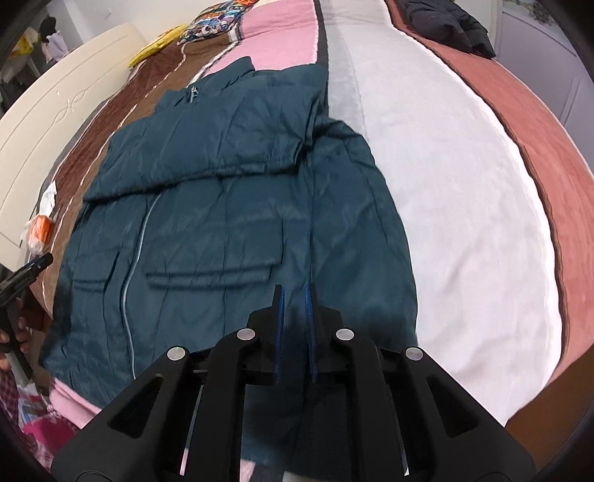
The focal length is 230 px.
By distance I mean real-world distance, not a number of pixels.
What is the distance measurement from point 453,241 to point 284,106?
0.233m

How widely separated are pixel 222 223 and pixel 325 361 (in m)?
0.187

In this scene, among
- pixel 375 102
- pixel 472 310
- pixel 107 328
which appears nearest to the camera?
pixel 472 310

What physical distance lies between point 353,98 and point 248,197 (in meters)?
0.235

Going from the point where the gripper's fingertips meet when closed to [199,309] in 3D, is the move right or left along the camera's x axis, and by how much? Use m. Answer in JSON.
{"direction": "left", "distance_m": 0.085}

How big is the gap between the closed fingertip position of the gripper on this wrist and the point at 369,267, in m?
0.068

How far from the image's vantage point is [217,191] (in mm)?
244

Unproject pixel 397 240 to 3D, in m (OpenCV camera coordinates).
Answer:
(0.085, 0.000, 0.175)

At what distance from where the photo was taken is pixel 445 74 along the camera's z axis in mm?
325

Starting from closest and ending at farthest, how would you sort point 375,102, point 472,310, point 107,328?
point 472,310
point 107,328
point 375,102

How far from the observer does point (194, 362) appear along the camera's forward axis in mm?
70

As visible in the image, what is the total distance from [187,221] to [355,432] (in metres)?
0.246

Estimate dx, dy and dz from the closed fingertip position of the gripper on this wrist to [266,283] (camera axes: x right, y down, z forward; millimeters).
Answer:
(-23, -1, 56)

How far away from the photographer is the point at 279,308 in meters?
0.101

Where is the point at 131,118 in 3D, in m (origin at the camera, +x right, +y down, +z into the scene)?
(-0.568, -0.427, 0.567)

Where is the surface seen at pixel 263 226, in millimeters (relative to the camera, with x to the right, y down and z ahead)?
(-28, -13, 215)

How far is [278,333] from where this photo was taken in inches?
3.36

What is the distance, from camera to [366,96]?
29.6 centimetres

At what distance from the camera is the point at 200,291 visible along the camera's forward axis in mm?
192

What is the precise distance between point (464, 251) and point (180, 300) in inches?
10.76

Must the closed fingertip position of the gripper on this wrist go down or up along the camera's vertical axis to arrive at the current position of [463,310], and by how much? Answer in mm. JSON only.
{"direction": "down", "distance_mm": 25}

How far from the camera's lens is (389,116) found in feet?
0.868

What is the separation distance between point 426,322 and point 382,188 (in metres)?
0.129

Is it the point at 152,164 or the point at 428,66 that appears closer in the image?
the point at 152,164

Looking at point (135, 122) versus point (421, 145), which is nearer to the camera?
point (421, 145)

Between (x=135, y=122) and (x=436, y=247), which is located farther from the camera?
(x=135, y=122)

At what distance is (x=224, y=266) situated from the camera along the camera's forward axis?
200 mm
